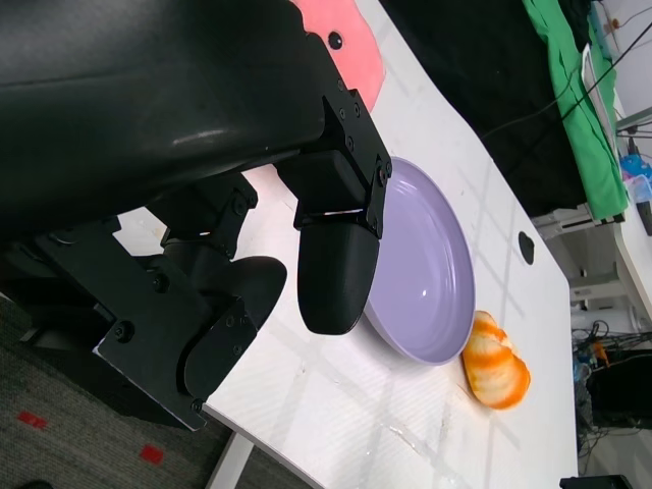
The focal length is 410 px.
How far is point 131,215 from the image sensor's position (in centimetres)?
22.6

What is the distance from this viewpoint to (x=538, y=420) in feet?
1.773

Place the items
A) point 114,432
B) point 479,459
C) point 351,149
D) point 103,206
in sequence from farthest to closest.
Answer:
point 114,432, point 479,459, point 351,149, point 103,206

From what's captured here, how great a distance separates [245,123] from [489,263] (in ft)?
1.760

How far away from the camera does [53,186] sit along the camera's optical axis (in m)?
0.055

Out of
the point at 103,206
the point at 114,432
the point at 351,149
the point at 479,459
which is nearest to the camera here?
the point at 103,206

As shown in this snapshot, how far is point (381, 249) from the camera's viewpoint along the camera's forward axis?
38.1 centimetres

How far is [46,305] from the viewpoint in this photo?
0.239ft

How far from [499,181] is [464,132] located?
0.115 m

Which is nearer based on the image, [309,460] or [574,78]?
[309,460]

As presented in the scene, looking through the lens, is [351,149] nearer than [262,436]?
Yes

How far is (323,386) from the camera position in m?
0.295

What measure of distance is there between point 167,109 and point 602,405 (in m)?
2.904

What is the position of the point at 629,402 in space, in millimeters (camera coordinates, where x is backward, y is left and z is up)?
(-2223, -1653, -883)

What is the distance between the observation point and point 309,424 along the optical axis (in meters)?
0.278

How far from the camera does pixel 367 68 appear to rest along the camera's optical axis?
262mm

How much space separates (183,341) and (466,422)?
0.403 metres

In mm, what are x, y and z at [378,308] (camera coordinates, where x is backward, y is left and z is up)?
(-352, -41, -56)

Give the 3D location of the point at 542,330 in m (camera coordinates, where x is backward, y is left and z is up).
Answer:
(-0.632, -0.332, -0.136)

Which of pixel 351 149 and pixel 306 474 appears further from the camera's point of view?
pixel 306 474

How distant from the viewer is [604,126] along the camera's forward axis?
3.046 ft

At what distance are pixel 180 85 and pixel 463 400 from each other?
0.436 metres

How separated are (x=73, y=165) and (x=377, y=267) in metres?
0.325
